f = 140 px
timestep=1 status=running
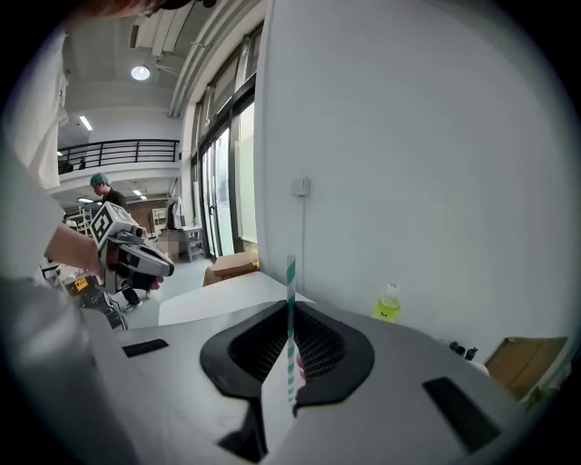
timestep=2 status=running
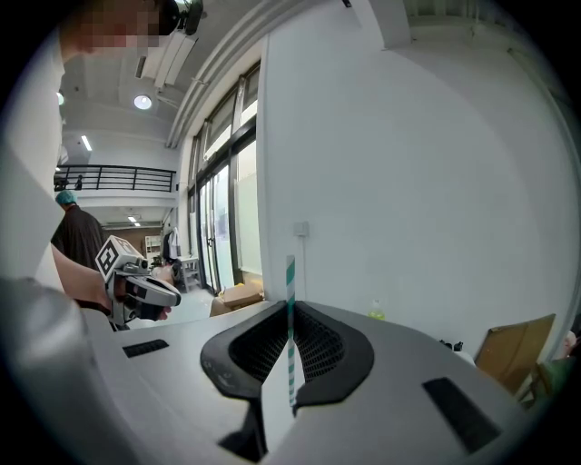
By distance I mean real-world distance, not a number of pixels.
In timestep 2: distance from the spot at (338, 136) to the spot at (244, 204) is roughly 130.7 centimetres
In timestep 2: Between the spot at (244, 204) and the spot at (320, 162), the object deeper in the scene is the spot at (244, 204).
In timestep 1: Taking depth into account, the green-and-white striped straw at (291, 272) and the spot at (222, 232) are 219.1 centimetres apart.
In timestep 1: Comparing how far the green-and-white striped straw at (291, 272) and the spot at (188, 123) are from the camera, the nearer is the green-and-white striped straw at (291, 272).
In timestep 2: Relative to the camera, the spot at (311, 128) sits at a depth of 72.1 centimetres.
